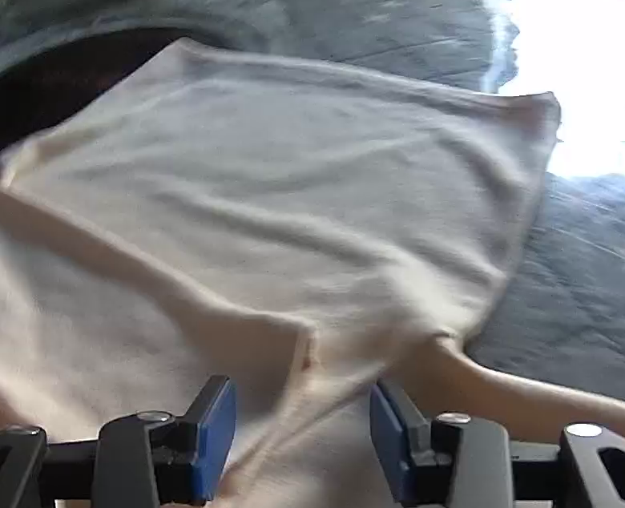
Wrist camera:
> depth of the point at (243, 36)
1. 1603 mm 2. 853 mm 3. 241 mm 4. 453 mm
4. 453 mm
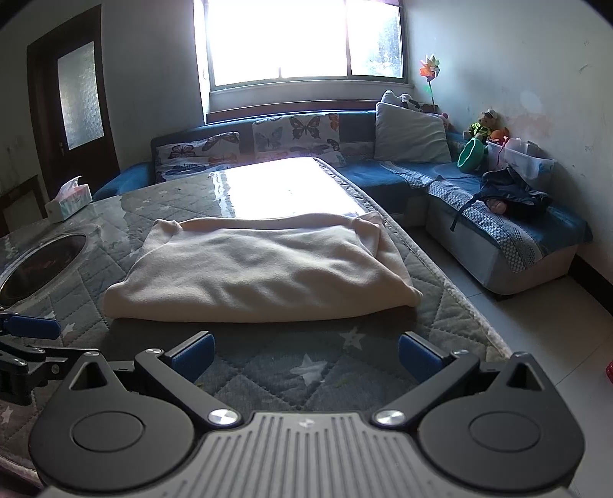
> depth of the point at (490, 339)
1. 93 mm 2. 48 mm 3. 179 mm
3. 179 mm
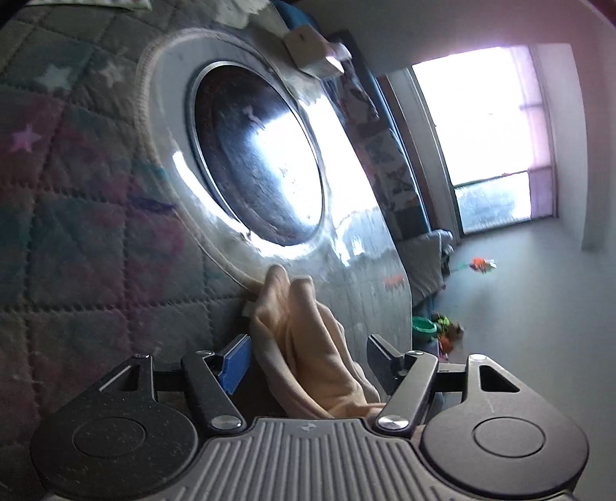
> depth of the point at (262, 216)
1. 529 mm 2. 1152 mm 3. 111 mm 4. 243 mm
4. 243 mm
